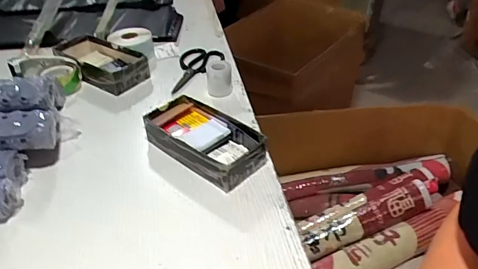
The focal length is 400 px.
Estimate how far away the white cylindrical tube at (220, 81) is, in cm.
86.7
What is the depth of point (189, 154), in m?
0.68
